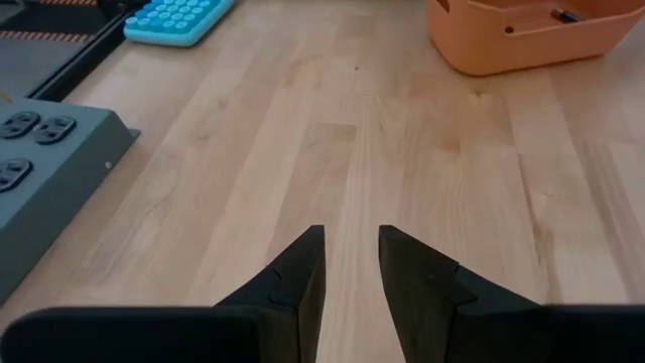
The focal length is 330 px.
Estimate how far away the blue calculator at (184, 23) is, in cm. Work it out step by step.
Physical size ~ 11.6 cm
Edge pixels: (125, 23), (216, 23)
Size in pixels = 216 - 125 = 91 px
Distance = focal length * physical size / size in pixels = 330 * 11.6 / 91 = 42.1 cm
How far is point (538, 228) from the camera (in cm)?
23.2
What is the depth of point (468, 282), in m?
0.068
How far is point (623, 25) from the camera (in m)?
0.307
